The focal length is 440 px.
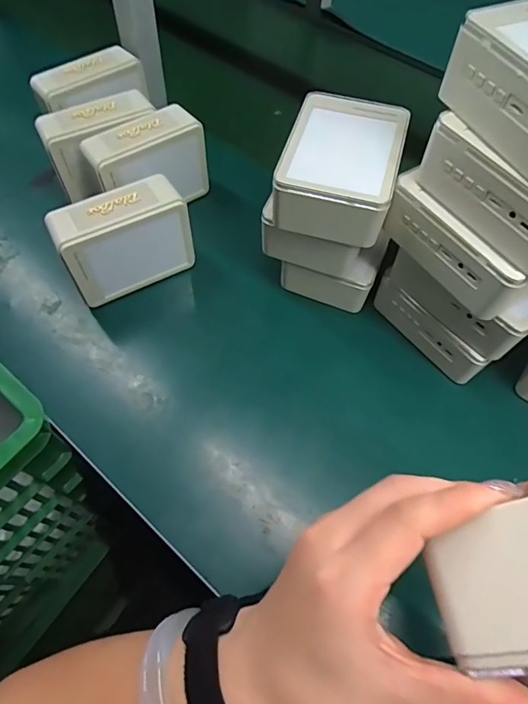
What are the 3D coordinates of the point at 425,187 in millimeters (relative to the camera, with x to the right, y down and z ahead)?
(136, -139, 377)

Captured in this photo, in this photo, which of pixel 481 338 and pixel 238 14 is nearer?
pixel 481 338

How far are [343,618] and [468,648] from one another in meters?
0.050

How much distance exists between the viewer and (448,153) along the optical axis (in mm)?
346

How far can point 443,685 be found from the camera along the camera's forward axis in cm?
17.6

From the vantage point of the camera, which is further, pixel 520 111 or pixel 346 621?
pixel 520 111

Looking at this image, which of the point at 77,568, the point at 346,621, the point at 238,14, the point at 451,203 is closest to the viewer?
the point at 346,621

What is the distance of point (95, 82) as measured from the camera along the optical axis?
54.5 cm

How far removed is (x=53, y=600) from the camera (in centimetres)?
64.8

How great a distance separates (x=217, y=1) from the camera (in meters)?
1.021

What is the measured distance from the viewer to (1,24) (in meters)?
0.747

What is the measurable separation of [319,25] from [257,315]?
67.3 centimetres

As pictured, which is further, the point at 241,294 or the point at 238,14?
the point at 238,14

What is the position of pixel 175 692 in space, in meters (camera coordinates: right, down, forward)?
(-0.046, 0.175, 0.225)

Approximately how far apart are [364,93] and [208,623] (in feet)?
3.342

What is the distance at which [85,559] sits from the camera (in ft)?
2.215

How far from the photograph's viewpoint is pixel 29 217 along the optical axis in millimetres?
569

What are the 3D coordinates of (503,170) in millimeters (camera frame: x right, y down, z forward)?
(169, -128, 317)

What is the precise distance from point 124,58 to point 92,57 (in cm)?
3.8

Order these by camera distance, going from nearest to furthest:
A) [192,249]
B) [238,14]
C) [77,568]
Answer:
1. [192,249]
2. [77,568]
3. [238,14]

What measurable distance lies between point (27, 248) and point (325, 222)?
15.16 inches

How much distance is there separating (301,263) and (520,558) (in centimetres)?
35.9

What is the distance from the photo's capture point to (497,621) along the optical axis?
0.549 feet
